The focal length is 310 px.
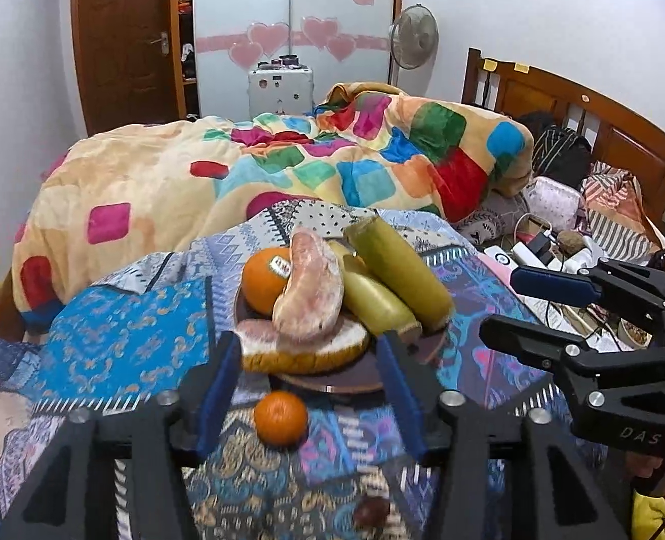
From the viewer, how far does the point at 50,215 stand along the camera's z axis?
0.431m

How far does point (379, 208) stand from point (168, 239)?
0.381 metres

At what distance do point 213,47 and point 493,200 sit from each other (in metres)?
1.787

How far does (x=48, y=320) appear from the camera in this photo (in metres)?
0.418

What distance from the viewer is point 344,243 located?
35.2 centimetres

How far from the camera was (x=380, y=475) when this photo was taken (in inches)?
6.93

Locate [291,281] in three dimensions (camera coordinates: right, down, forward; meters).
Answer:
(-0.031, 0.009, 0.232)

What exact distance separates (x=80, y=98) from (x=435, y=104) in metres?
2.608

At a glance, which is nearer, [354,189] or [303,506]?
[303,506]

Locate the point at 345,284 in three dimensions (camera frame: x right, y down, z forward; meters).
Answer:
(0.011, 0.012, 0.254)

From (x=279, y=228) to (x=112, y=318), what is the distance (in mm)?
261

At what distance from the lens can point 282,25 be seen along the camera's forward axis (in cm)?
149.3

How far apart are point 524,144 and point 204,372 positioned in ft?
2.448

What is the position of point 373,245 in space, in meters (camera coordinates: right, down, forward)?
(0.031, -0.019, 0.238)

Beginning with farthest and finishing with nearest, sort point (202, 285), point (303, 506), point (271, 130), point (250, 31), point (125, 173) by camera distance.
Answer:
point (250, 31) → point (271, 130) → point (125, 173) → point (202, 285) → point (303, 506)

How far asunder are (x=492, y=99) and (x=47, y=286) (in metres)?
1.881

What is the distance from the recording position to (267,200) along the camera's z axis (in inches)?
18.53

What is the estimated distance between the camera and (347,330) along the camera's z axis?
0.242 m

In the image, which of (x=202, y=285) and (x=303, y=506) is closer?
(x=303, y=506)

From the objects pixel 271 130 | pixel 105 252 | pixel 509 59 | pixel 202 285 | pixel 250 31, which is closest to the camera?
pixel 202 285

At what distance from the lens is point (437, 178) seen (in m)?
0.633

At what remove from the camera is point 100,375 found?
0.701 feet

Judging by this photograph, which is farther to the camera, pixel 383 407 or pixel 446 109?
pixel 446 109
